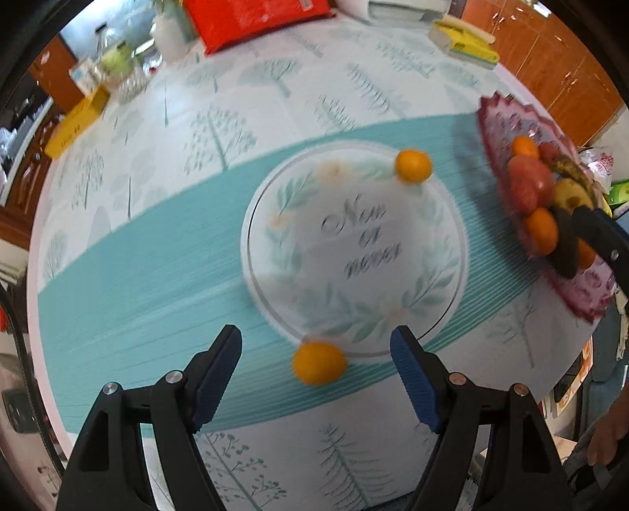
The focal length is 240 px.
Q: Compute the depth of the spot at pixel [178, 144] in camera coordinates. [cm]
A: Maybe 23.0cm.
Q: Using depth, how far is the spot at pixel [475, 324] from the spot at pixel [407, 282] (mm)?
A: It's about 77mm.
